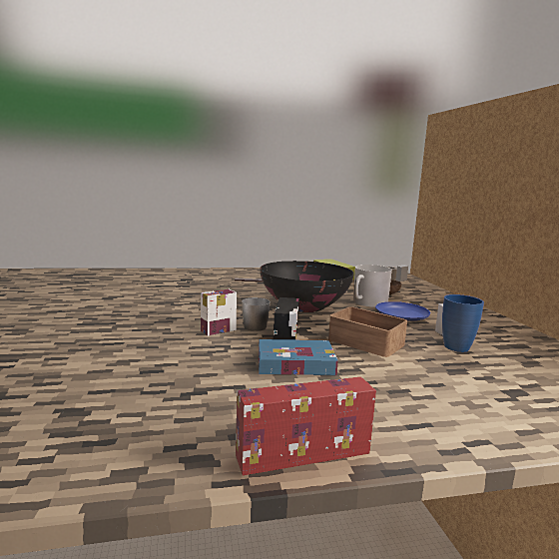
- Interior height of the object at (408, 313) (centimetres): 1.3
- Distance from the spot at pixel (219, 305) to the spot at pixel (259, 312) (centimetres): 8.6
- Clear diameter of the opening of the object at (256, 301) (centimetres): 5.8
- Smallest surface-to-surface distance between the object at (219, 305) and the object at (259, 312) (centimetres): 1.7
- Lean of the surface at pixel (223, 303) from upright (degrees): 0
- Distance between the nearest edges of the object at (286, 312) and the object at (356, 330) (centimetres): 6.6
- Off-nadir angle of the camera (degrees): 77
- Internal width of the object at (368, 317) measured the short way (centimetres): 8.5
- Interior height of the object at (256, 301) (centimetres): 5.5
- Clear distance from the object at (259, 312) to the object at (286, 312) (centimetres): 1.9
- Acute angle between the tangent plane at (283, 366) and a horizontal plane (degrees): 90
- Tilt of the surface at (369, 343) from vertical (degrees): 0
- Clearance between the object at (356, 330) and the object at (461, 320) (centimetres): 7.1
